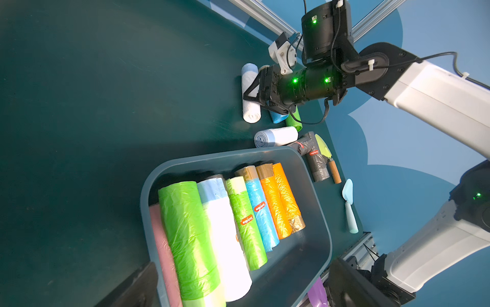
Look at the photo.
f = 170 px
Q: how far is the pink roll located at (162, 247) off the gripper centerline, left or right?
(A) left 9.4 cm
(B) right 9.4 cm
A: (A) left 9.4 cm
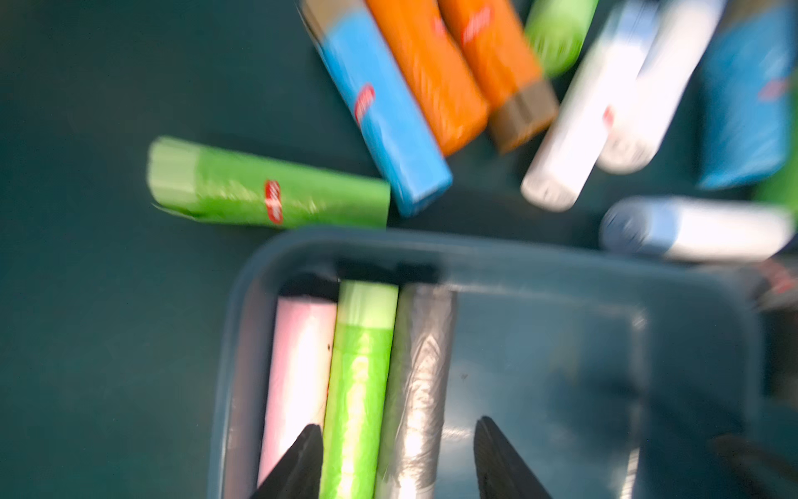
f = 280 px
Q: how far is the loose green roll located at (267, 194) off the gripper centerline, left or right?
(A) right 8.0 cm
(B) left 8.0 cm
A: (B) left 8.0 cm
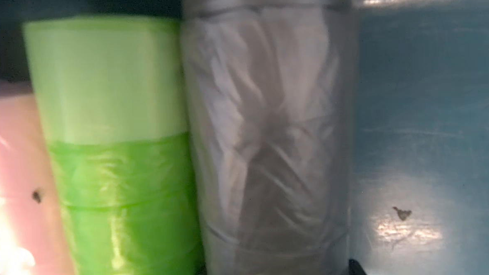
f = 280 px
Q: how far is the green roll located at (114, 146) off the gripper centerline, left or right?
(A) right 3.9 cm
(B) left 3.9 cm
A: (B) left 3.9 cm
